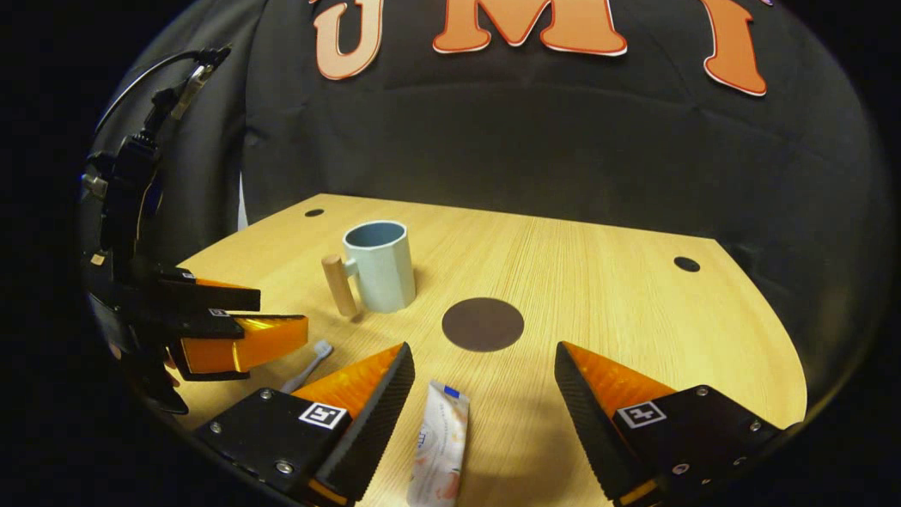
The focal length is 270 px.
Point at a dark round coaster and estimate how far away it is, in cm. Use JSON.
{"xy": [481, 321], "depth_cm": 28.7}
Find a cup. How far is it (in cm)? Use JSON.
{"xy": [393, 290], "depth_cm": 29.0}
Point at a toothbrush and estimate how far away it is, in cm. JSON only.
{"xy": [325, 347], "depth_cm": 23.3}
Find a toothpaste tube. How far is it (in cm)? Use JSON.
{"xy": [435, 436], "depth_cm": 15.0}
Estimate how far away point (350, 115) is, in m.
0.558
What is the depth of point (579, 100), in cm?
39.6
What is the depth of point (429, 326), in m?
0.281
